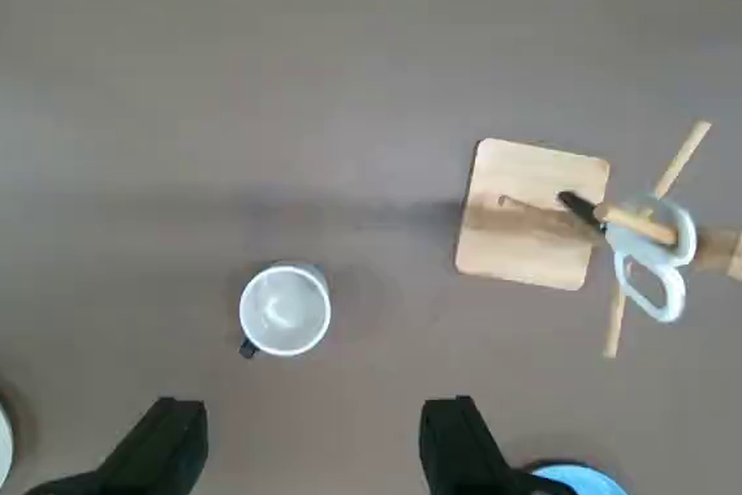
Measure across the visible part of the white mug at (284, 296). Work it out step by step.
Physical size ≈ 10.0 cm
Edges: (283, 262), (286, 356)
Size in the image = √((286 - 283)² + (356 - 262)²) = 94 px
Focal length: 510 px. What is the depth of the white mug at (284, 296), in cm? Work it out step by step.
Distance = focal length · physical size / size in the image = 510 · 10.0 / 94 = 54.3 cm
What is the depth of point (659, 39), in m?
0.584
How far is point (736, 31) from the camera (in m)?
0.583
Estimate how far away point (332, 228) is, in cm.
60.7
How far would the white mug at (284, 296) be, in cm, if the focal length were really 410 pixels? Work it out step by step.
Distance = focal length · physical size / size in the image = 410 · 10.0 / 94 = 43.6 cm
